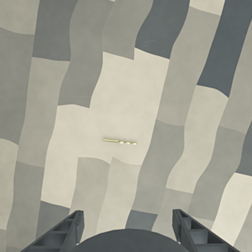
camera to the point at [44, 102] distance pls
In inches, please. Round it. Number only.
12

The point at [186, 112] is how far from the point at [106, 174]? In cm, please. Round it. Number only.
16

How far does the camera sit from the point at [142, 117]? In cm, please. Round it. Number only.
32

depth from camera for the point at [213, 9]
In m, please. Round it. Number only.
0.29

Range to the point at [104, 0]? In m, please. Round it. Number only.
0.29

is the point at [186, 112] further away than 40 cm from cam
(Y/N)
N

